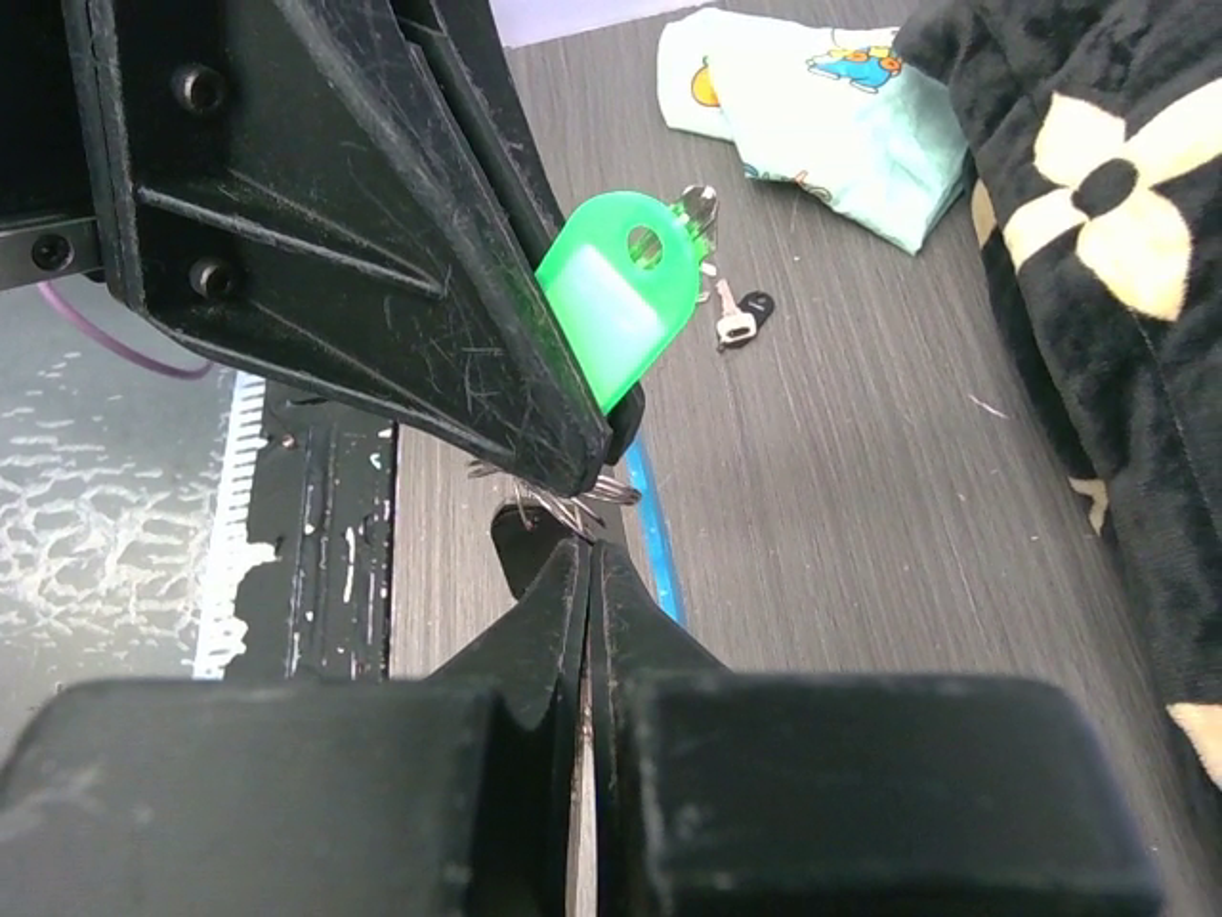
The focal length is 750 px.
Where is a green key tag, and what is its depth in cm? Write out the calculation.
Pixel: (617, 306)
Edges: (558, 239), (671, 339)
Span in the image = sqrt((671 - 558)^2 + (339 - 239)^2) = 151 px
True span ≈ 2.2 cm
Distance = focal length * true span / span in the image = 750 * 2.2 / 151 = 10.9 cm
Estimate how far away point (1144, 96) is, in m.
0.325
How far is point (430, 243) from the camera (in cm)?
10.8
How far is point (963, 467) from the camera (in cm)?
43.3
